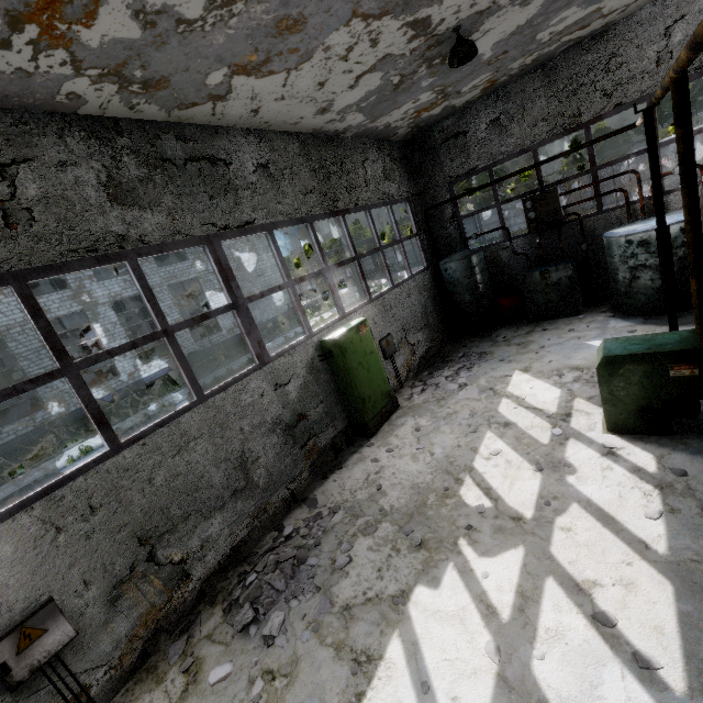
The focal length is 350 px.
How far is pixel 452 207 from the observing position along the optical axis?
12.2 m

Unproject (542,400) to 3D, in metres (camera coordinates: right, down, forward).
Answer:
(3.84, 0.98, 7.08)

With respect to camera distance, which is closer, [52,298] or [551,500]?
[551,500]

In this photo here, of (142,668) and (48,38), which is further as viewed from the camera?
(142,668)

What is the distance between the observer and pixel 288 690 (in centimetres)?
371

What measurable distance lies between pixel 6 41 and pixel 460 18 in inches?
245

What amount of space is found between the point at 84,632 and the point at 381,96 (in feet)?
34.0

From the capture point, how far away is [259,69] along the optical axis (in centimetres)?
522

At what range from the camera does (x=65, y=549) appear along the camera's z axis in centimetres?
411

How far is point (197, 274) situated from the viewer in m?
30.8

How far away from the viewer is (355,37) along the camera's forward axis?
5.30 m

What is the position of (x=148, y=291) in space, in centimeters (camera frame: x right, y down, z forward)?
(-299, -88, 518)

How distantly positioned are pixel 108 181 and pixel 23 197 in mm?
1026

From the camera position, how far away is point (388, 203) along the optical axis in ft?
35.6

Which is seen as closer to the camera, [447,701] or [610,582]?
[447,701]

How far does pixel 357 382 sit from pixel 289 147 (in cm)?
540

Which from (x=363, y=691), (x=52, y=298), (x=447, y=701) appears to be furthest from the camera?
(x=52, y=298)

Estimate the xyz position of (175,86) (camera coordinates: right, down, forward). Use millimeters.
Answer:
(-2451, -3688, 4887)

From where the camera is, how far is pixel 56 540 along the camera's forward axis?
4062mm

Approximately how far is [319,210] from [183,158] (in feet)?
10.4

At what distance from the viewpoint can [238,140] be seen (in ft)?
22.0

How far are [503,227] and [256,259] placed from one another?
29096mm

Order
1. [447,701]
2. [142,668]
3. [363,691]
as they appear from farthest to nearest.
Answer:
[142,668] > [363,691] > [447,701]
